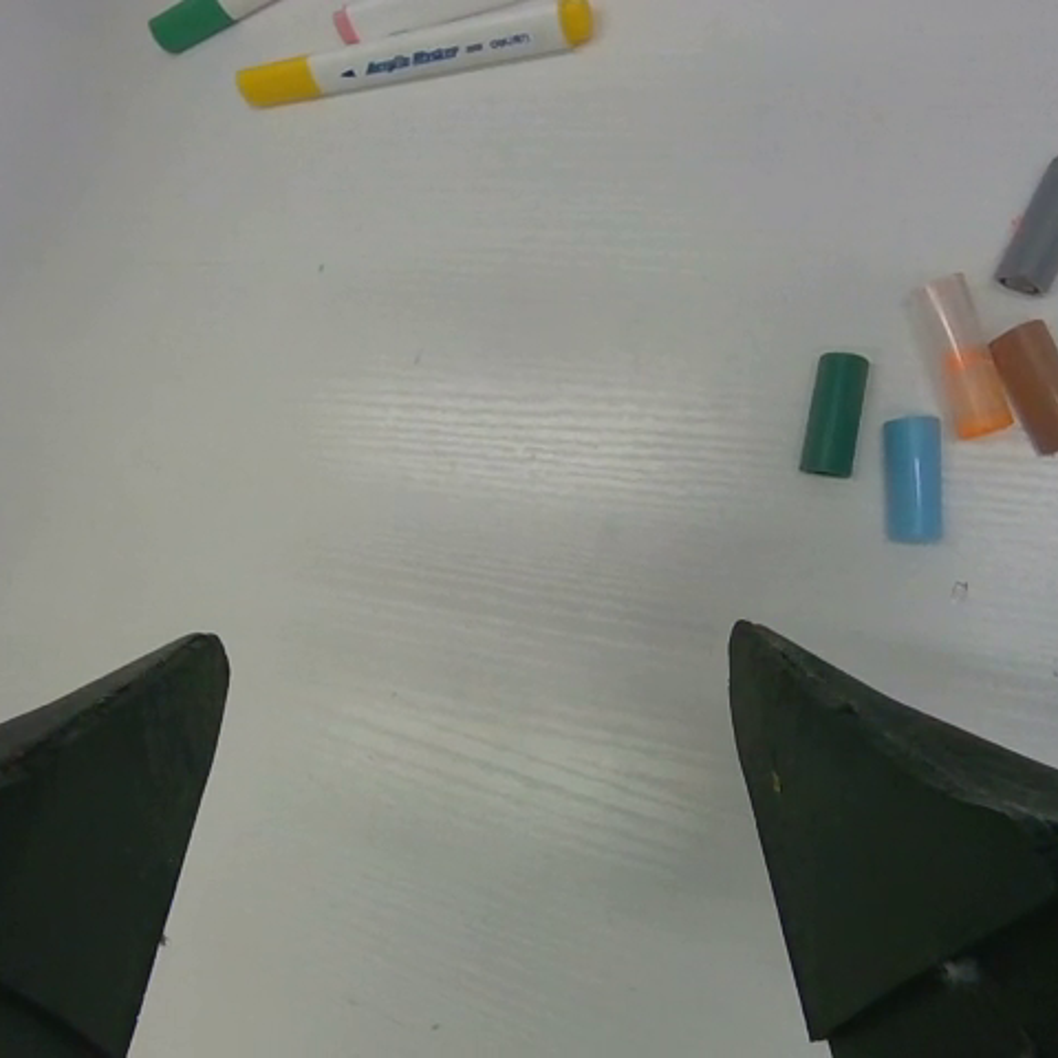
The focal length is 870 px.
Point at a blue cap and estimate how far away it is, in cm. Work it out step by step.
Pixel: (909, 439)
Edges: (911, 417), (915, 543)
Span in pixels = √((915 − 911)² + (543 − 417)²) = 126 px
Actual span ≈ 3.0 cm
Depth = focal length × actual span / span in pixels = 870 × 3.0 / 126 = 20.7 cm
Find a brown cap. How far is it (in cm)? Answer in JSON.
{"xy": [1056, 417], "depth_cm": 19.3}
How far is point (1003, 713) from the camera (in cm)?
20.5
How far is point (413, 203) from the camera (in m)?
0.271
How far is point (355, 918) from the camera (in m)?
0.277
